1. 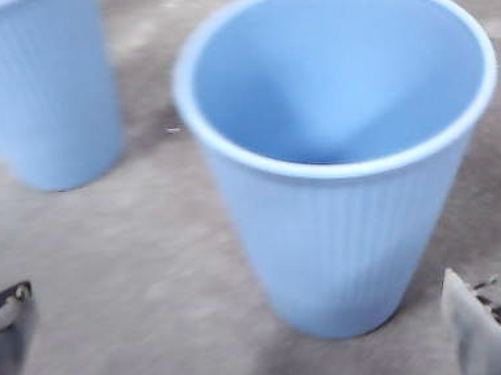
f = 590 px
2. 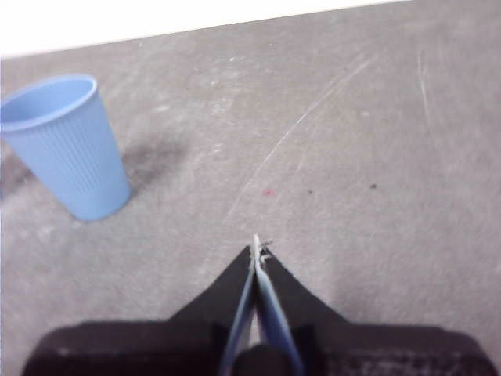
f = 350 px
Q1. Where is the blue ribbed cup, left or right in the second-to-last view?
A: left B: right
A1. B

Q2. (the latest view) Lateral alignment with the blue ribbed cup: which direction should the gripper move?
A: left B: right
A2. A

